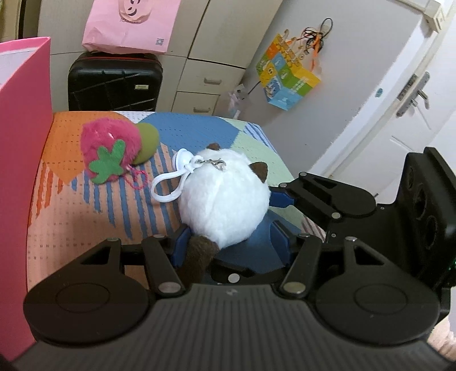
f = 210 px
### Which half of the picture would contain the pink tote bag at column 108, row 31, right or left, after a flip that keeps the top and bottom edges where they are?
right

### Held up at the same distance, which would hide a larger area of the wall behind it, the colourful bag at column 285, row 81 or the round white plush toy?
the colourful bag

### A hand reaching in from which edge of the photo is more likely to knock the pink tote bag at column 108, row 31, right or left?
left

